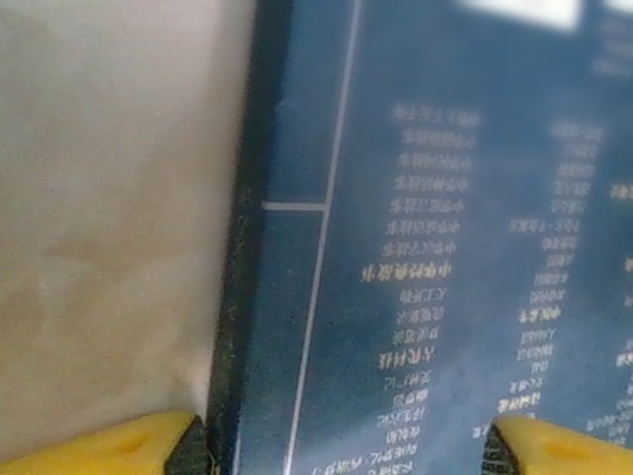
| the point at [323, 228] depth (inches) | 3.4 |
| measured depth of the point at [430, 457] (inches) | 4.3 |
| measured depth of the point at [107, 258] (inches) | 3.1 |
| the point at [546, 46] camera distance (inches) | 3.8 |
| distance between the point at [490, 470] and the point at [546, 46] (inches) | 2.4 |
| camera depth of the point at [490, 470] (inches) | 3.6 |
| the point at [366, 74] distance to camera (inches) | 3.2 |
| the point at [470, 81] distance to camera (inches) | 3.6 |
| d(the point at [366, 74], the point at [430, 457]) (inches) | 2.5 |
